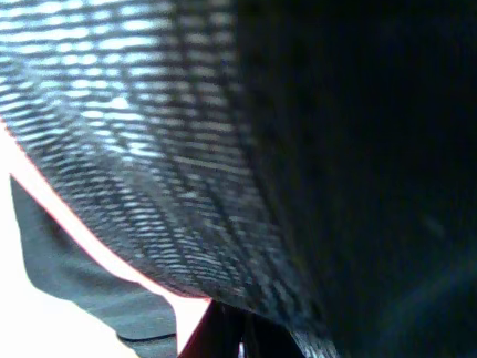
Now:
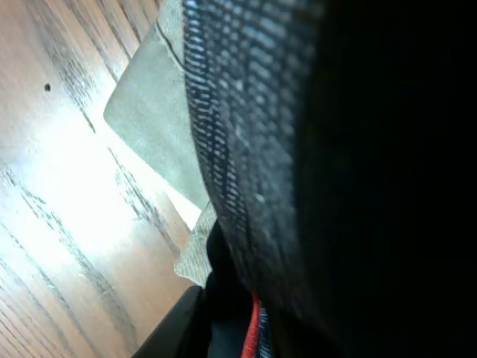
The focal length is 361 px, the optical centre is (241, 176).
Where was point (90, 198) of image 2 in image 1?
out of view
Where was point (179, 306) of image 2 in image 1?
on the gripper
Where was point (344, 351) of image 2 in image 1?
on the gripper
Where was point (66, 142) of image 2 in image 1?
out of view
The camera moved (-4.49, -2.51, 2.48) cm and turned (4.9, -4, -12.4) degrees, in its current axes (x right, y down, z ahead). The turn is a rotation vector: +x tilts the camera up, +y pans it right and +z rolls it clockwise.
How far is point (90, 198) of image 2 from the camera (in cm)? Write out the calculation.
In image 1: out of view, so can't triangulate
Estimated depth ≈ 15.2 cm
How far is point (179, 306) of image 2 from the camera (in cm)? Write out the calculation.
In image 1: it moves with the camera, so can't triangulate
Estimated depth ≈ 7.9 cm
